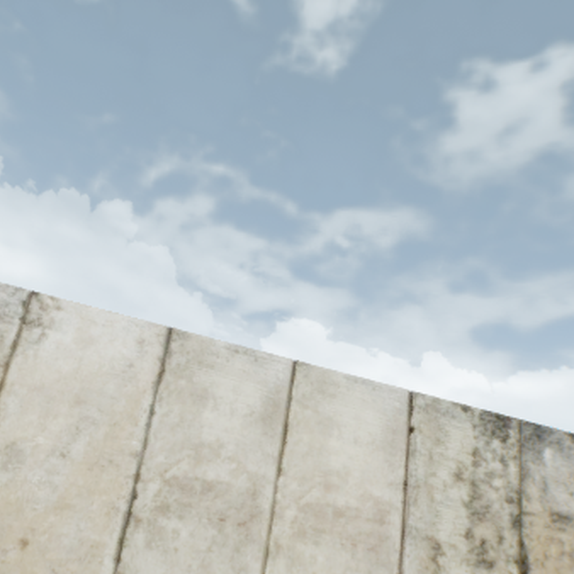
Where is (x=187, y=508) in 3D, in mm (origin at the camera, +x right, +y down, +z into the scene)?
(-833, 1822, 4325)

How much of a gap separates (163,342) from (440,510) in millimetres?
2968

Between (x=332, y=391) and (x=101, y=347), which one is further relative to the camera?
(x=332, y=391)

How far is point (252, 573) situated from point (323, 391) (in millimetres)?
1657

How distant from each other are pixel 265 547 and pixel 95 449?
5.32 feet

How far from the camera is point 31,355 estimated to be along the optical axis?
13.9 feet

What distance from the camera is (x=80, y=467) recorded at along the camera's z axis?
4118 mm

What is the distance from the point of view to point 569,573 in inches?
214

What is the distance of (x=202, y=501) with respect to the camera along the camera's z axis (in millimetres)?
4388

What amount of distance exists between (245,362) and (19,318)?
1.99 metres

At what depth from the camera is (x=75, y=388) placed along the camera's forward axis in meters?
4.29

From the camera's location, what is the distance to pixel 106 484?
4148 millimetres

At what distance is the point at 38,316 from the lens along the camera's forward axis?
4359mm

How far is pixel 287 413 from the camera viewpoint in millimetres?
4908

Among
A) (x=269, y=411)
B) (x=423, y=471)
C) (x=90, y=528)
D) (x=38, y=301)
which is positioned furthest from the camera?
(x=423, y=471)

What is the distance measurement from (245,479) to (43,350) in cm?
202

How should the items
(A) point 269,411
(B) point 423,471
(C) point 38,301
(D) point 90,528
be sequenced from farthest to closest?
(B) point 423,471, (A) point 269,411, (C) point 38,301, (D) point 90,528

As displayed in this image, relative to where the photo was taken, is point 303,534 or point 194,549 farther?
point 303,534

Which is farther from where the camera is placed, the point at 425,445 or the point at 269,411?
the point at 425,445

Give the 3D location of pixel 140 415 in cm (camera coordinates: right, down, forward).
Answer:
(-125, 109, 442)

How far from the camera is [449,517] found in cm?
516

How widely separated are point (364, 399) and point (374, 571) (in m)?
1.46

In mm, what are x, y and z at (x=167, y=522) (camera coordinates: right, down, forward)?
(-982, 1902, 4234)
